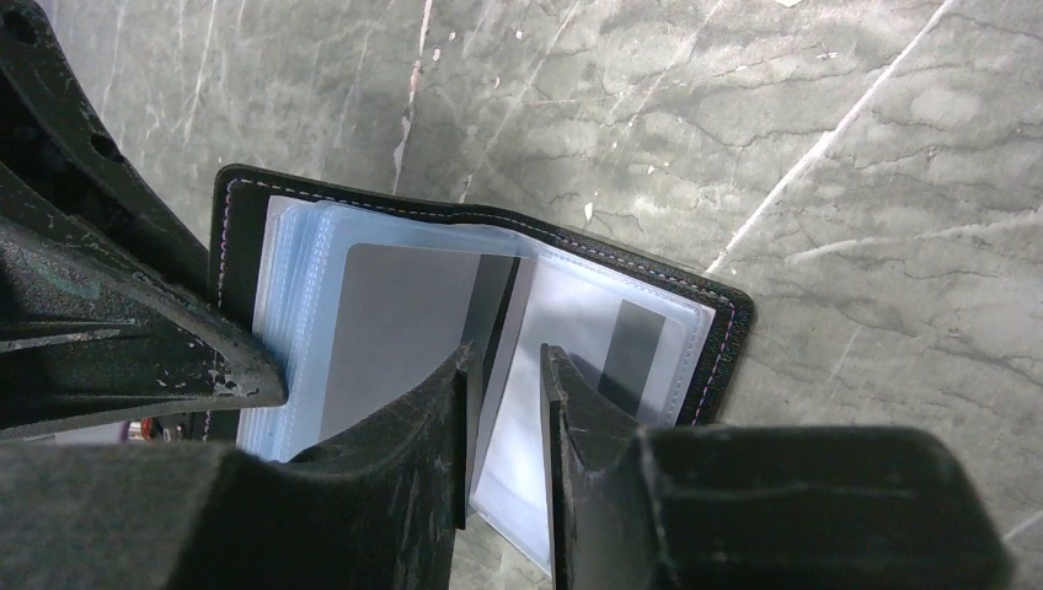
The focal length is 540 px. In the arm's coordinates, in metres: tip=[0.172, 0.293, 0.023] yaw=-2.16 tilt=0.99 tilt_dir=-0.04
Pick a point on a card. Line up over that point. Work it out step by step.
Card: at (399, 317)
Going straight down, the gripper lands at: (548, 350)
Gap right in the picture ≈ -0.024 m
Gap up in the picture ≈ 0.011 m
Picture right, in the arm's axes = (cos(yaw), sin(yaw)) = (cos(-2.16), sin(-2.16)) = (-0.556, -0.831)
Picture up, in the arm's axes = (-sin(yaw), cos(yaw)) = (0.831, -0.556)
Move = gap right × picture right + gap up × picture up = -0.024 × (-0.556, -0.831) + 0.011 × (0.831, -0.556) = (0.022, 0.014) m
Target = tip + move = (0.172, 0.293) + (0.022, 0.014) = (0.194, 0.307) m
Length of the move = √(0.022² + 0.014²) = 0.026 m
Lined up to begin with (within 0.02 m)? 0.026 ≥ 0.02, so no
